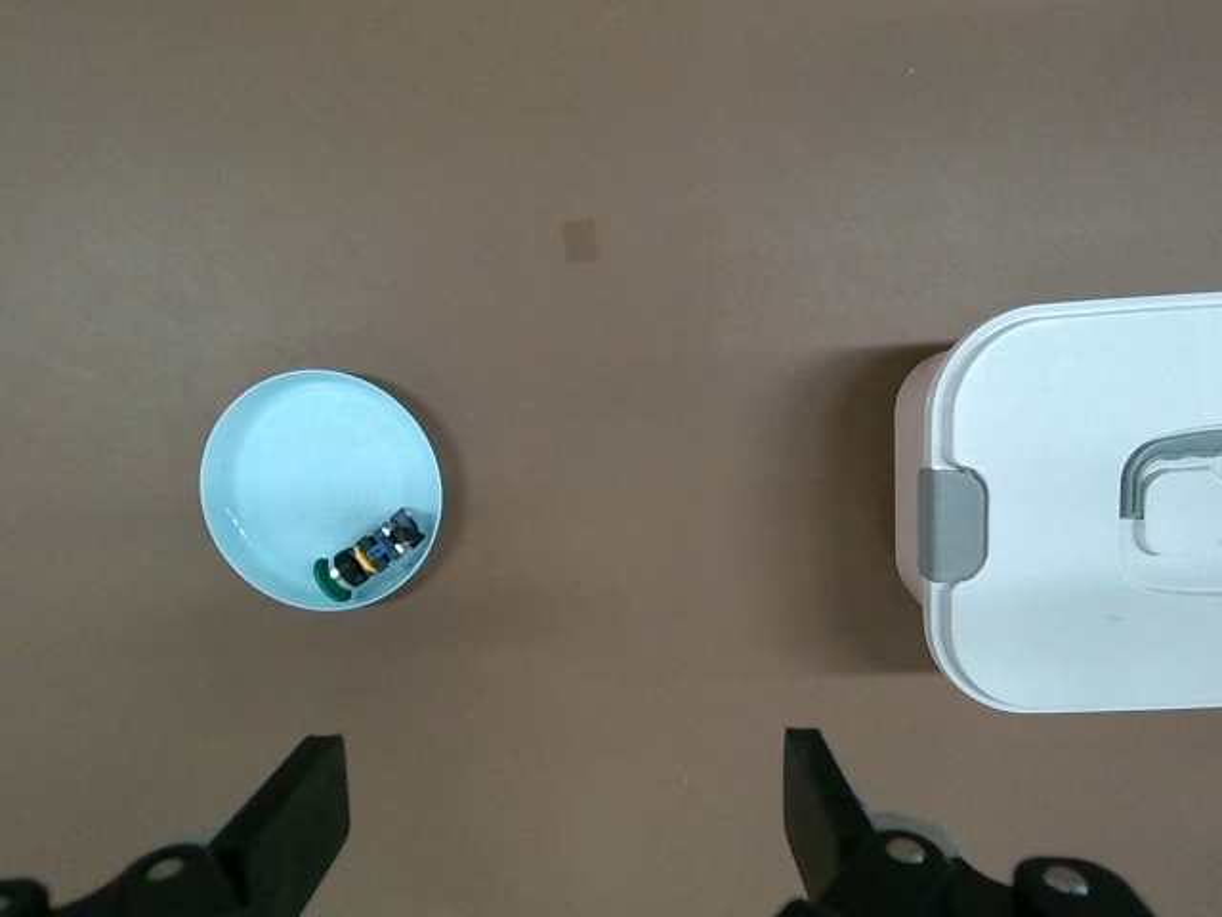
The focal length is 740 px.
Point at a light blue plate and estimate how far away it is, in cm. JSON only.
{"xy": [312, 459], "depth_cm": 57.0}
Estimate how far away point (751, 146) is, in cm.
53.6
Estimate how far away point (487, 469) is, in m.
0.570
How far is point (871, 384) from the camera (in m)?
0.556
